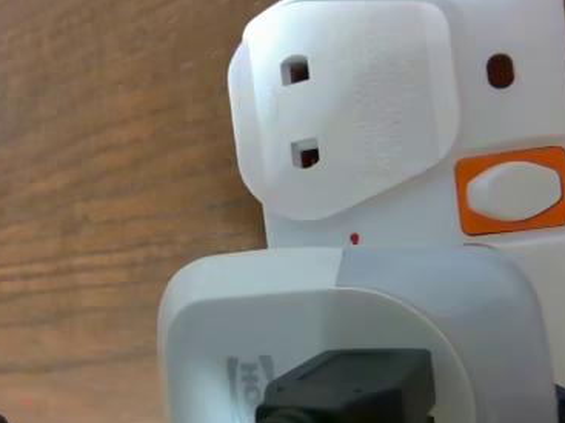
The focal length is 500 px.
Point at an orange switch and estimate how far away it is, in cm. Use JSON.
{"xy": [481, 223], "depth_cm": 9.7}
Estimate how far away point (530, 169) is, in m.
0.10
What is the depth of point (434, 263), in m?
0.08
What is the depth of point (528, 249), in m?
0.10
